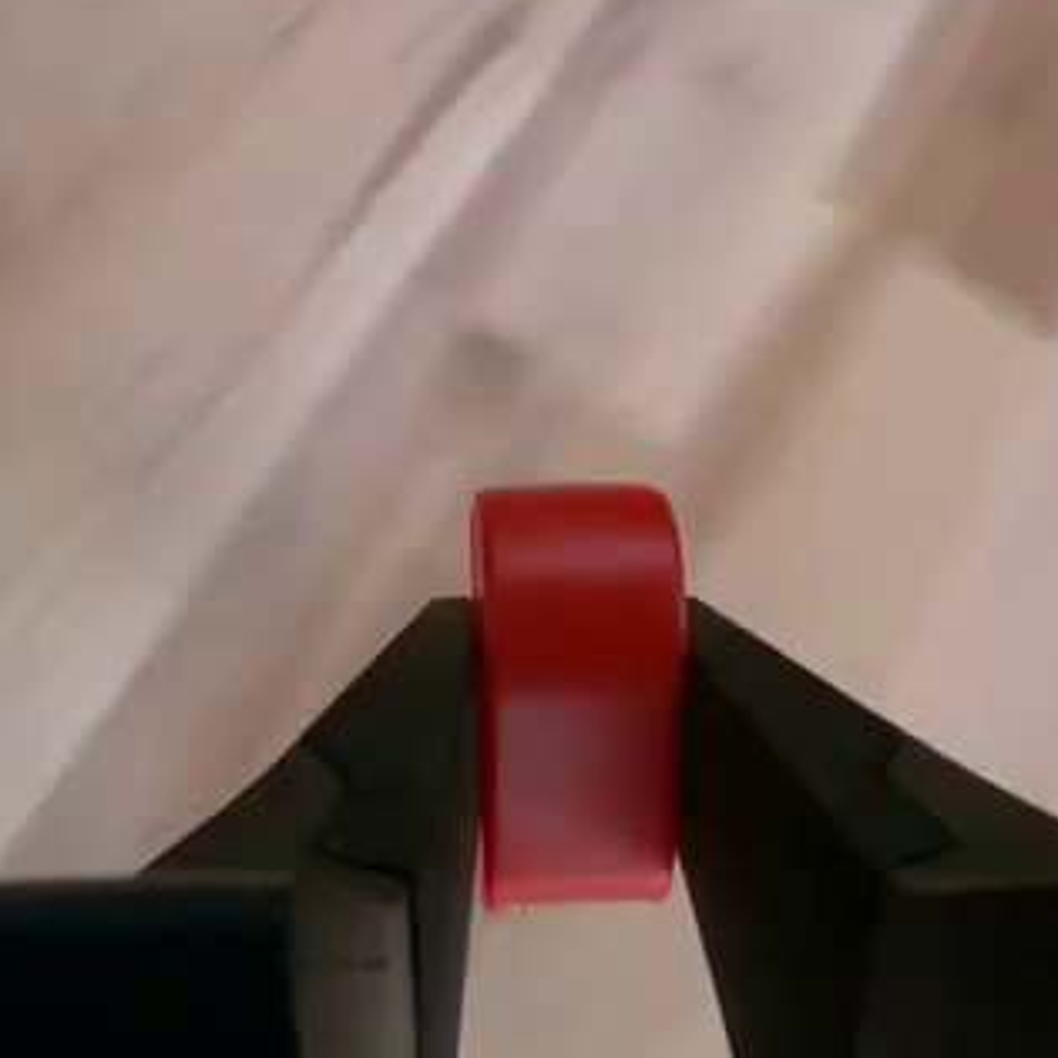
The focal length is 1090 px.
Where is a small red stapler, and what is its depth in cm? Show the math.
Pixel: (579, 576)
Edges: (576, 485), (588, 901)
Size in the image = sqrt((588 - 576)^2 + (901 - 485)^2) = 416 px
Real size: about 3.8 cm
Depth = focal length * real size / size in the image = 1090 * 3.8 / 416 = 10.0 cm
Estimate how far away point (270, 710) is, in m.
0.139
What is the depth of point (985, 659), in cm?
16.0
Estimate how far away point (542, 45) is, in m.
0.167
